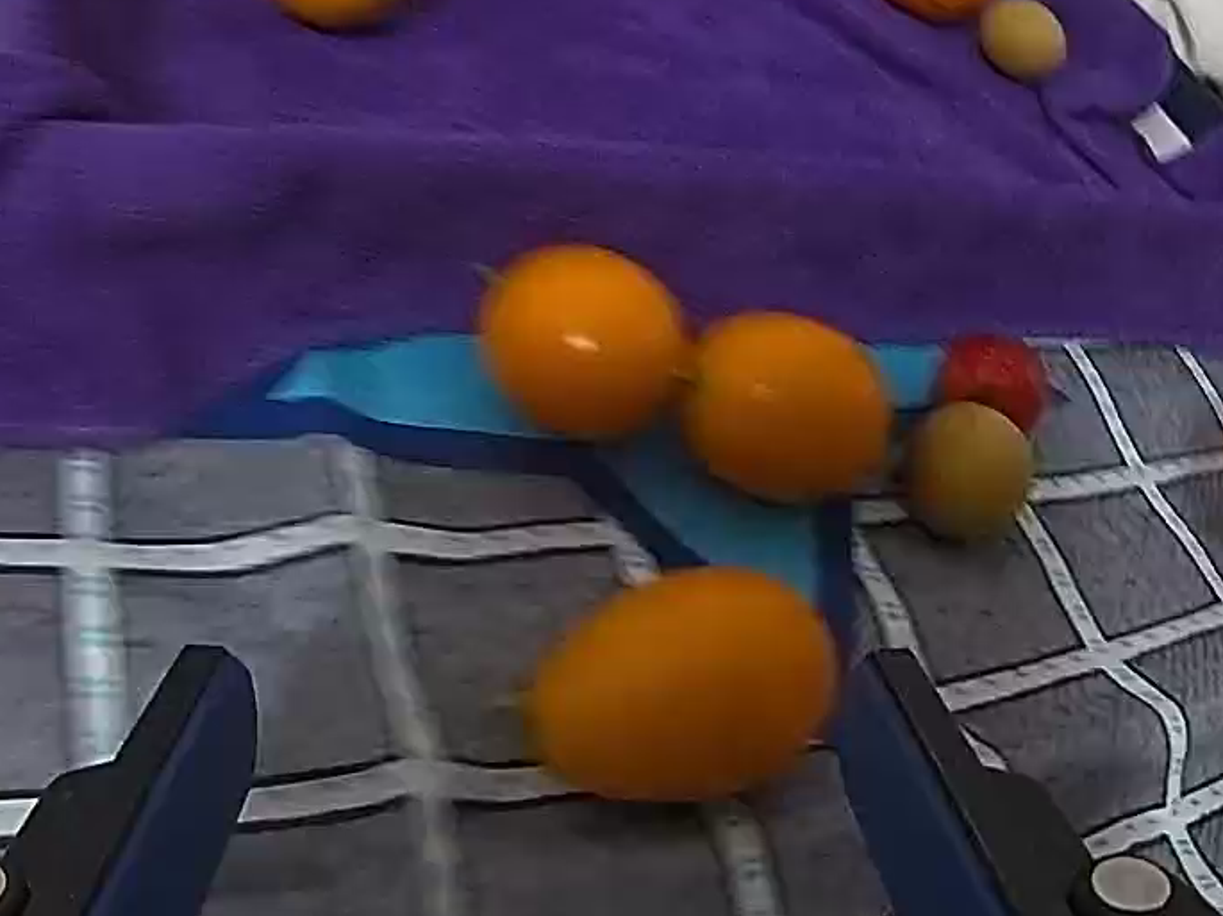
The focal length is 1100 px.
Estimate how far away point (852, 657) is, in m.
0.169
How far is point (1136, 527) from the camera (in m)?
0.207
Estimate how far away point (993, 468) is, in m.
0.183
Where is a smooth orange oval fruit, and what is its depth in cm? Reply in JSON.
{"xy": [690, 688], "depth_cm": 13.4}
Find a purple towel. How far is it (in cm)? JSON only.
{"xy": [104, 220], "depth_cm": 14.7}
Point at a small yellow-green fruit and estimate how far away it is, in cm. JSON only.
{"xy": [968, 463], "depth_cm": 18.3}
